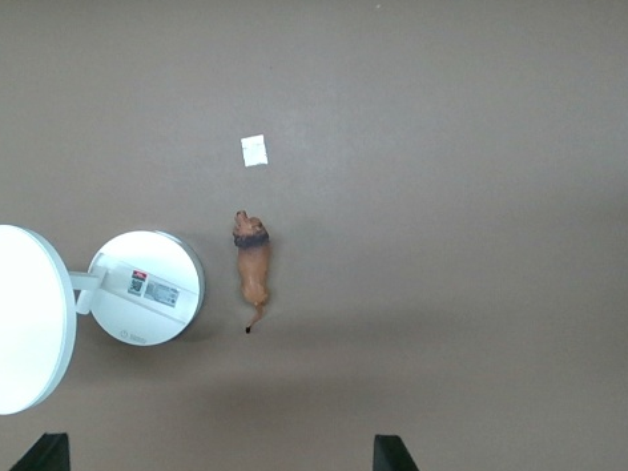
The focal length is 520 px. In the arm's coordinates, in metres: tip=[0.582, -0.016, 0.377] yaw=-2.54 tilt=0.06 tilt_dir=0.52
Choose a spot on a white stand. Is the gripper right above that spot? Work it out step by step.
White stand: pixel (143, 288)
Where the gripper would land: (269, 280)
Gap right in the picture ~ -0.129 m
Gap up in the picture ~ -0.002 m
Picture right, in the arm's axes = (cos(yaw), sin(yaw)) = (cos(-2.54), sin(-2.54)) = (-0.824, -0.566)
Picture up, in the arm's axes = (-sin(yaw), cos(yaw)) = (0.566, -0.824)
Move = gap right * picture right + gap up * picture up = -0.129 * (-0.824, -0.566) + (-0.002) * (0.566, -0.824) = (0.105, 0.075) m
Target = tip + move = (0.582, -0.016) + (0.105, 0.075) = (0.687, 0.059) m
Distance to move = sqrt(0.105**2 + 0.075**2) = 0.129 m
Lined up (within 0.02 m)? 0.129 >= 0.02, so no
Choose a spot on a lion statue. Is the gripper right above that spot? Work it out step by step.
Lion statue: pixel (254, 265)
Where the gripper would land: (269, 280)
Gap right in the picture ~ -0.011 m
Gap up in the picture ~ 0.022 m
Picture right, in the arm's axes = (cos(yaw), sin(yaw)) = (cos(-2.54), sin(-2.54)) = (-0.824, -0.566)
Picture up, in the arm's axes = (-sin(yaw), cos(yaw)) = (0.566, -0.824)
Move = gap right * picture right + gap up * picture up = -0.011 * (-0.824, -0.566) + 0.022 * (0.566, -0.824) = (0.022, -0.012) m
Target = tip + move = (0.582, -0.016) + (0.022, -0.012) = (0.604, -0.028) m
Distance to move = sqrt(0.022**2 + (-0.012)**2) = 0.025 m
Lined up (within 0.02 m)? 0.025 >= 0.02, so no
